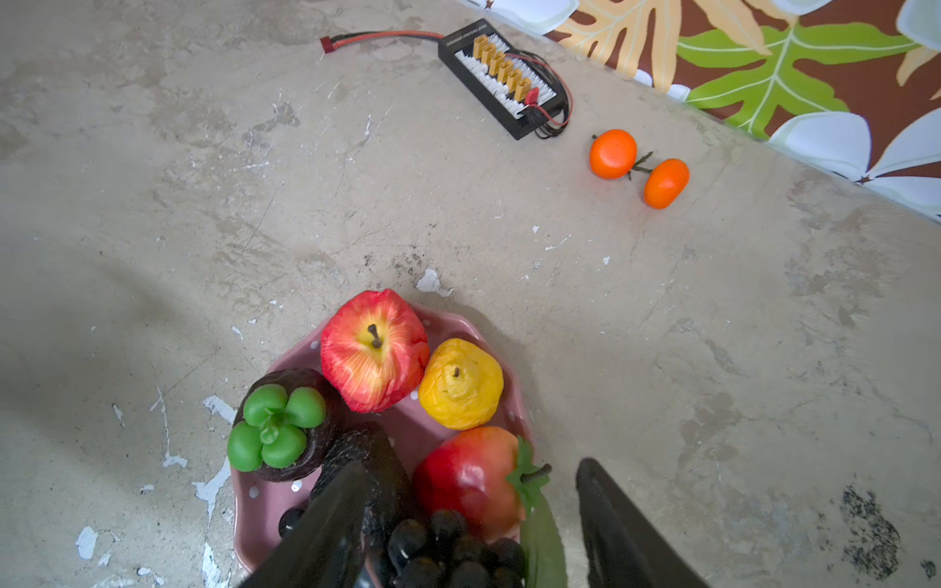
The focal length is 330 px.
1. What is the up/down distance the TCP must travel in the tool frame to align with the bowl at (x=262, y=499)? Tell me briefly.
Looks like 5 in down.
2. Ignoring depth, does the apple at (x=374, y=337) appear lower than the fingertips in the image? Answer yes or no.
No.
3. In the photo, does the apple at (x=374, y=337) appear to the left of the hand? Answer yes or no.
yes
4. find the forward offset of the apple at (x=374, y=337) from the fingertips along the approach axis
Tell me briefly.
4 in ahead.
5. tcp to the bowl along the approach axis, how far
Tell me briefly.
Something like 3 in.
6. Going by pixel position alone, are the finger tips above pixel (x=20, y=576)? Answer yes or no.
Yes.
